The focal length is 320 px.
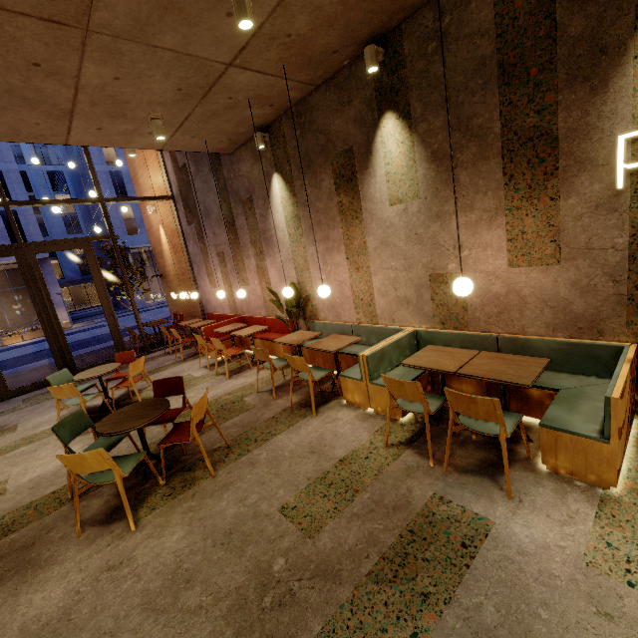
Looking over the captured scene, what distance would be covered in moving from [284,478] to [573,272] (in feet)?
11.9

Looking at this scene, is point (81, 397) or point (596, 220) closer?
point (596, 220)

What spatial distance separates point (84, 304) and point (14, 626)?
211 ft

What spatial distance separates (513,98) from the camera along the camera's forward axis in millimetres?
3213

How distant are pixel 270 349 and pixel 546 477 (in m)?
5.53

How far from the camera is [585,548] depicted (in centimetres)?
210

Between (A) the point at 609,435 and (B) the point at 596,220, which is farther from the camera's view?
(B) the point at 596,220

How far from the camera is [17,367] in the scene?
13.8 metres

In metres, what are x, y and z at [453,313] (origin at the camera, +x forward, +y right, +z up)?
(4.32, 1.82, 0.07)

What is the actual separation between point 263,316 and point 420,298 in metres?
4.51

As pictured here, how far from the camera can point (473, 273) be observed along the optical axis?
13.1 feet

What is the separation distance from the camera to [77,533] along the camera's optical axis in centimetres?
300

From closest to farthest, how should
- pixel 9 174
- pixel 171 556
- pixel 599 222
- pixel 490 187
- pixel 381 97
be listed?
pixel 171 556, pixel 599 222, pixel 490 187, pixel 381 97, pixel 9 174

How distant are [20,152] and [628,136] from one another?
67.5 meters

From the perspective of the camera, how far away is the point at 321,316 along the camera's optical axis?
641 centimetres

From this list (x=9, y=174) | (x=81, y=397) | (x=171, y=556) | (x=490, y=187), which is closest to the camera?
(x=171, y=556)

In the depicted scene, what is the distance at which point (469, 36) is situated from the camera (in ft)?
11.0

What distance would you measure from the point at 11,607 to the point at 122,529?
2.57ft

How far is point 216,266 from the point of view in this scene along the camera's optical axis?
9297mm

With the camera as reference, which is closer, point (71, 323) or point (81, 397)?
point (81, 397)

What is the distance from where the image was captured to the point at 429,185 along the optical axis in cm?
409

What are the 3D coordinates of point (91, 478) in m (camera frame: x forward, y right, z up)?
(3.10, -2.22, -1.56)

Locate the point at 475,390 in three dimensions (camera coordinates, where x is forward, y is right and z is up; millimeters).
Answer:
(3857, 1887, -862)
